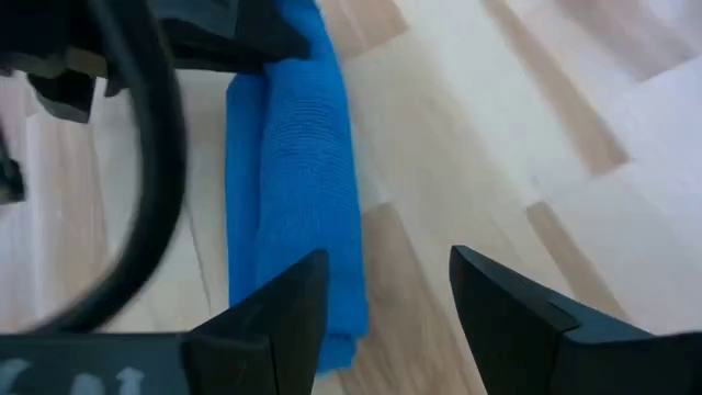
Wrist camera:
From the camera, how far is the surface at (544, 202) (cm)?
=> The surface at (544, 202) sits about 13.5 cm away.
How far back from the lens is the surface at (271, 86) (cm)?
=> Looks like 15.1 cm.
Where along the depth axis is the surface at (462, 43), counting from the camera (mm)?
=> 163 mm or so.
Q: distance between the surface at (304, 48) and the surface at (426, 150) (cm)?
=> My estimate is 6.8 cm.
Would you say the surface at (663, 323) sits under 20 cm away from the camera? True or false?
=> True.
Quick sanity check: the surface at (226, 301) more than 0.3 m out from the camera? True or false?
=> False.
